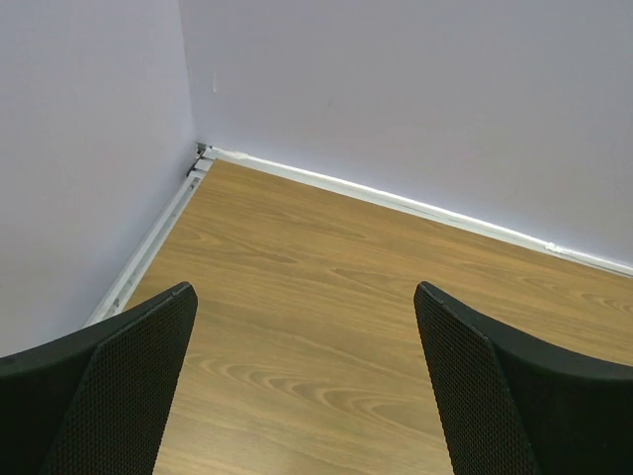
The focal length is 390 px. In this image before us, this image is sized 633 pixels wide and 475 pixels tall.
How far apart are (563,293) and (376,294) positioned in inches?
11.57

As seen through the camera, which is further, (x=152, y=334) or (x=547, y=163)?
(x=547, y=163)

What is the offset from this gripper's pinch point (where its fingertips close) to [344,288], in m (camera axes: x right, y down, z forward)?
(0.041, 0.043, 0.372)

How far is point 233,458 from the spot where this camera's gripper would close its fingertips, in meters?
0.318

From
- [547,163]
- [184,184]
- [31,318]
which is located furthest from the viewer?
[184,184]

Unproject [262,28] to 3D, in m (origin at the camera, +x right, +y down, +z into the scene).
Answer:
(-0.072, -0.272, 0.489)

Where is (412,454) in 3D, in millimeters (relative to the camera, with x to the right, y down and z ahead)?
(101, 228, 412)

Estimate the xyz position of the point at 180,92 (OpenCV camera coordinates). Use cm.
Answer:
(-20.2, -21.8, 56.0)

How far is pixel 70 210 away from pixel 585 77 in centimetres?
59.2

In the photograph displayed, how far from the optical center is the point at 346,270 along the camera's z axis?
53.9 cm

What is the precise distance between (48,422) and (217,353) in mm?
392

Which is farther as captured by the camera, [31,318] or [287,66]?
[287,66]

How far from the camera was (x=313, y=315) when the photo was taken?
49.1 cm

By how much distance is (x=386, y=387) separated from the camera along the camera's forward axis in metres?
0.451

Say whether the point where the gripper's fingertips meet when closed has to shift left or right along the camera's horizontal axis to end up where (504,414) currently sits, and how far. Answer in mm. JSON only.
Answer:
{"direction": "right", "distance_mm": 44}

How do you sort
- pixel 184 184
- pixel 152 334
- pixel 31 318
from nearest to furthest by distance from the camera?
1. pixel 152 334
2. pixel 31 318
3. pixel 184 184

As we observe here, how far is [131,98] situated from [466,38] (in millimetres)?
397

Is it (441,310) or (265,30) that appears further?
(265,30)

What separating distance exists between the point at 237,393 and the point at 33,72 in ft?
1.166

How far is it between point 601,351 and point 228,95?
643 mm

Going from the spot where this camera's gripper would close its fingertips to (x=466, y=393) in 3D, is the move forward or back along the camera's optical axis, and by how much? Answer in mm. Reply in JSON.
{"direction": "back", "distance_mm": 50}

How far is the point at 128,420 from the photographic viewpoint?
9.8 centimetres

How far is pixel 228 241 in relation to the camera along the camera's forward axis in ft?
1.765

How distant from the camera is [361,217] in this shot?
1.975 feet

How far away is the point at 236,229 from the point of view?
0.553 metres

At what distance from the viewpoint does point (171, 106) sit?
1.801ft

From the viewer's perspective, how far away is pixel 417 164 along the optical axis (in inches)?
23.24
